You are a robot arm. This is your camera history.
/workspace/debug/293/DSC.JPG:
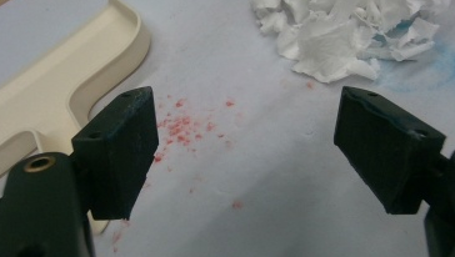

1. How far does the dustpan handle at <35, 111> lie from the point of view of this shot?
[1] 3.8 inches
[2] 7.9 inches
[2]
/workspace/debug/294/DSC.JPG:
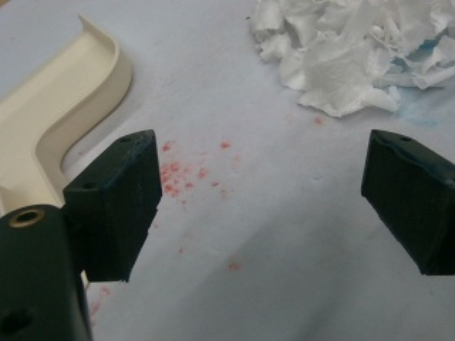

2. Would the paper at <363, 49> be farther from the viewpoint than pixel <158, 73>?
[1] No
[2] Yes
[1]
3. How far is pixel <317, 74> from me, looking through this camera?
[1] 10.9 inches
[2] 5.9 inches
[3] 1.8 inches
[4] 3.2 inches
[2]
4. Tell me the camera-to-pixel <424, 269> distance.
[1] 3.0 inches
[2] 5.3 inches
[1]
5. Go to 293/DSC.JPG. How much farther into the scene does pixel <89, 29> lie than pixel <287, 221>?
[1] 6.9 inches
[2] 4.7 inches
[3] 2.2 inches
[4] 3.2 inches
[2]
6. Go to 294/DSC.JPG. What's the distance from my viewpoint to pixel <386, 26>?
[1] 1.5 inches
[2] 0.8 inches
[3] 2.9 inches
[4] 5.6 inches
[4]
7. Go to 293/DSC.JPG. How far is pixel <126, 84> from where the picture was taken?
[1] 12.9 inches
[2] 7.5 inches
[2]
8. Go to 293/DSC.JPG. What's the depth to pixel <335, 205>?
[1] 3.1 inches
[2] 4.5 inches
[2]
